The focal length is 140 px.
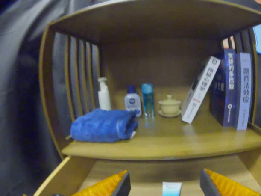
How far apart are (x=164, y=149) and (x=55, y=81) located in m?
0.679

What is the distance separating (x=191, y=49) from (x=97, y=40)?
393mm

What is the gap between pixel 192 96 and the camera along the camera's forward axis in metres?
0.419

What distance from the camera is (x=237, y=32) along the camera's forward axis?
12.91 inches

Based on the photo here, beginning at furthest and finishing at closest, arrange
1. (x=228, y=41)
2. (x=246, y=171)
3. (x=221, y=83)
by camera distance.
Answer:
1. (x=228, y=41)
2. (x=221, y=83)
3. (x=246, y=171)

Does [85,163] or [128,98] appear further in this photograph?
[128,98]

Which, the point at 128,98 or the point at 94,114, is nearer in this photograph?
the point at 94,114

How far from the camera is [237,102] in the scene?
0.308m

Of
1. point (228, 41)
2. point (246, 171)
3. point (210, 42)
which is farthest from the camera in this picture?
point (210, 42)

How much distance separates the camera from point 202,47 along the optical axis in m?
0.514

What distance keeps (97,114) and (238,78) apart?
42.7 cm

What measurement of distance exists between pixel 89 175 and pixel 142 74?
1.557 ft

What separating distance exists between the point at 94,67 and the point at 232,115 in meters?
0.545

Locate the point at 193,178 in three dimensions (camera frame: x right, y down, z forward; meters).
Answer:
(0.152, 0.236, 0.276)

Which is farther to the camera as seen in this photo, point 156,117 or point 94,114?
point 156,117

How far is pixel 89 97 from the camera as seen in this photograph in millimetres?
513

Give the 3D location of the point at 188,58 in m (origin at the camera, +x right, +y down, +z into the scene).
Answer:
(0.232, -0.201, 0.536)

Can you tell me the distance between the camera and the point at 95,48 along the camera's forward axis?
570 mm

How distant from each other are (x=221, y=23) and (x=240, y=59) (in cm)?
16.1

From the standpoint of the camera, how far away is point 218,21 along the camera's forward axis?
29.9cm

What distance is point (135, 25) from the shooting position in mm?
405

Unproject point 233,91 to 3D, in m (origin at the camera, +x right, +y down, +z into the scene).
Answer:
(0.283, -0.032, 0.319)

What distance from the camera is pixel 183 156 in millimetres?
243
